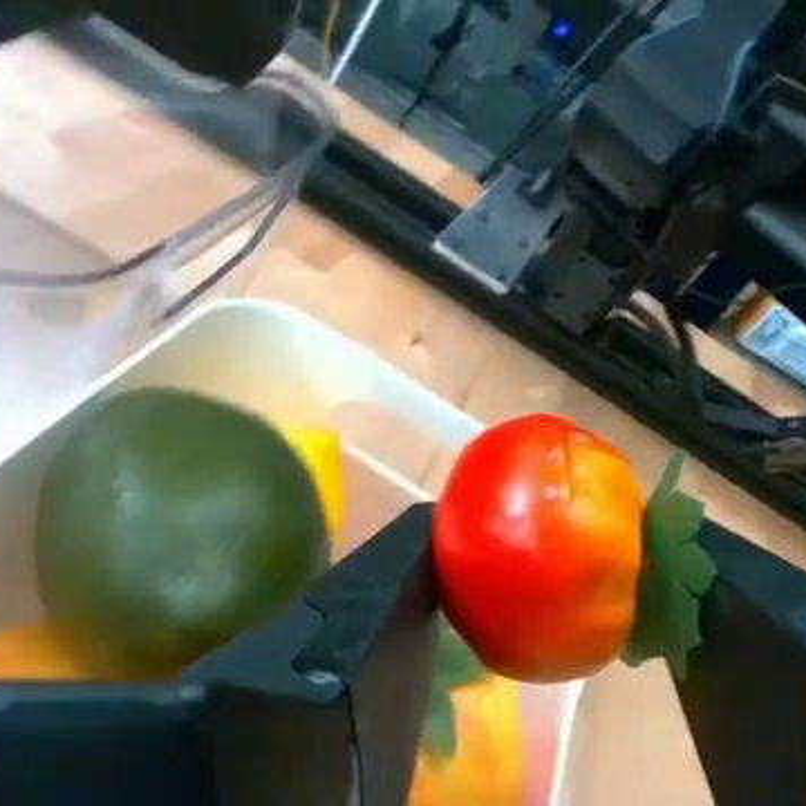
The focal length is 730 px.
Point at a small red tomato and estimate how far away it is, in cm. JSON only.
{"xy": [540, 504], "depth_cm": 8.8}
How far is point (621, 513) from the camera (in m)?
0.091
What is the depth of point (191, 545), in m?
0.118
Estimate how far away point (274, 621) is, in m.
0.070
